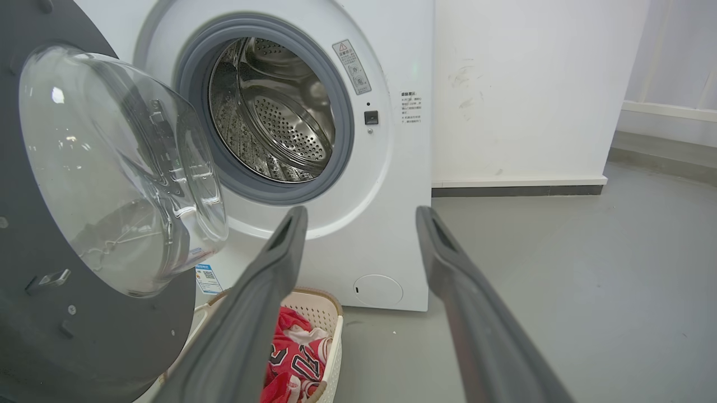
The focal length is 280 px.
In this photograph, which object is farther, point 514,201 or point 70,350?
point 514,201

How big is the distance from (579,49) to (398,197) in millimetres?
826

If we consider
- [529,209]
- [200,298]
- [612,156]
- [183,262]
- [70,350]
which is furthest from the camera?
[612,156]

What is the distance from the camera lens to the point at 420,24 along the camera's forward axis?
0.365m

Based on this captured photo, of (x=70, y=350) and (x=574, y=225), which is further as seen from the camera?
(x=574, y=225)

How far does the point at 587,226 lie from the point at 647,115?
81.9 centimetres

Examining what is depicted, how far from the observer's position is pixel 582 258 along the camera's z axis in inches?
30.20

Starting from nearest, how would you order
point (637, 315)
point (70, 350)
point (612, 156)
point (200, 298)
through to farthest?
point (70, 350), point (637, 315), point (200, 298), point (612, 156)

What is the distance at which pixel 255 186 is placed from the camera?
594 mm

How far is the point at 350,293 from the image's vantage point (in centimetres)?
65.4

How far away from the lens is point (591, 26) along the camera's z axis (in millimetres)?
786

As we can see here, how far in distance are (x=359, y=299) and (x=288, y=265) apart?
616mm

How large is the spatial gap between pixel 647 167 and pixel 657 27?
1.881 ft

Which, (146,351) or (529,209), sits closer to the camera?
(146,351)

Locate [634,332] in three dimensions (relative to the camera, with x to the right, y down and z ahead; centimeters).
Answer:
(60.0, 29.0, 56.2)

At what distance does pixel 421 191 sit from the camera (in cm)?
48.7

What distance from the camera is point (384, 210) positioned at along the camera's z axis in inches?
20.49

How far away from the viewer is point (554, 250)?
0.808 meters

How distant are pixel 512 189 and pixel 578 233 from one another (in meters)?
0.275

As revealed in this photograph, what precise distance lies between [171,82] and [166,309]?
408mm

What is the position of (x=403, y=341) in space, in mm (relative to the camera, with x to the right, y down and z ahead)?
(108, 324, 619)

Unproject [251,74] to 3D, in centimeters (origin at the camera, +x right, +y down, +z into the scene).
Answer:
(-31.7, -37.6, 83.9)

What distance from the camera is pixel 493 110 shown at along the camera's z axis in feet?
3.127
